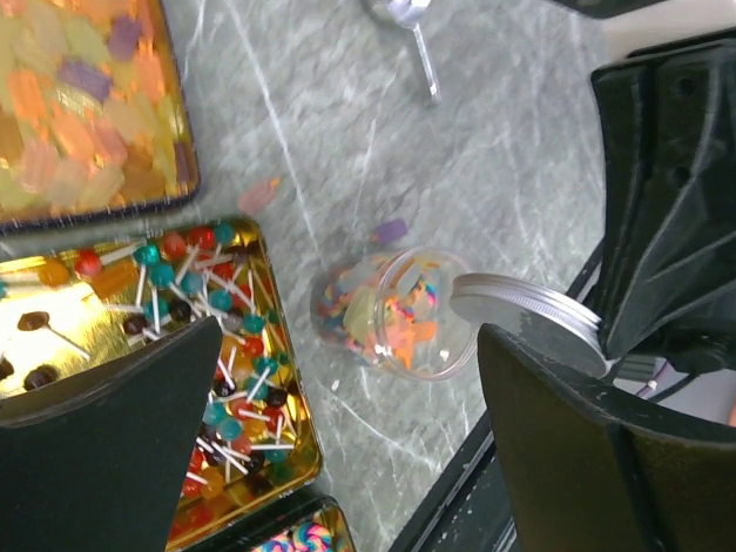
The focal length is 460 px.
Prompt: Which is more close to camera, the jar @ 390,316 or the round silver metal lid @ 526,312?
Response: The round silver metal lid

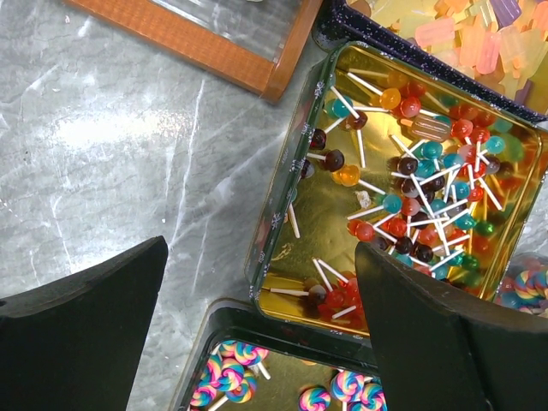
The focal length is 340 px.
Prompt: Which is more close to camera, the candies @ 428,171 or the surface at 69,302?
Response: The surface at 69,302

